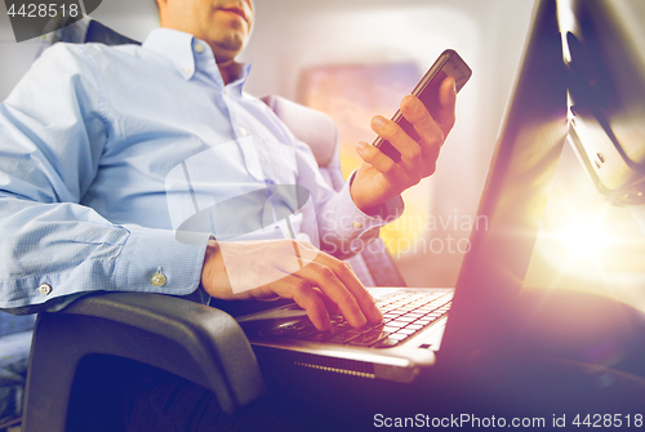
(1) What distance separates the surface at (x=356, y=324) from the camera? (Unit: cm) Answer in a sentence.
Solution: The surface at (x=356, y=324) is at a depth of 40.7cm.
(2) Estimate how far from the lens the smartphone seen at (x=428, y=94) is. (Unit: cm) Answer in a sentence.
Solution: Looking through the camera, the smartphone seen at (x=428, y=94) is about 48.9cm away.
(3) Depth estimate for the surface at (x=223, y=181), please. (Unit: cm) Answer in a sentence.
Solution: The depth of the surface at (x=223, y=181) is 70.2cm.
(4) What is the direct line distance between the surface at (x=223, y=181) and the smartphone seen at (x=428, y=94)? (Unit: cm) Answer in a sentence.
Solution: Going straight from the surface at (x=223, y=181) to the smartphone seen at (x=428, y=94) covers 35.2cm.
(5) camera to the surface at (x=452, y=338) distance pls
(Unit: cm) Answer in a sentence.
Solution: From the viewpoint of this photo, the surface at (x=452, y=338) is 32.0cm away.
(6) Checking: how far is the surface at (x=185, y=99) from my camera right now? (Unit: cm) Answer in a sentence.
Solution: From where the picture was taken, the surface at (x=185, y=99) is about 71.6cm away.
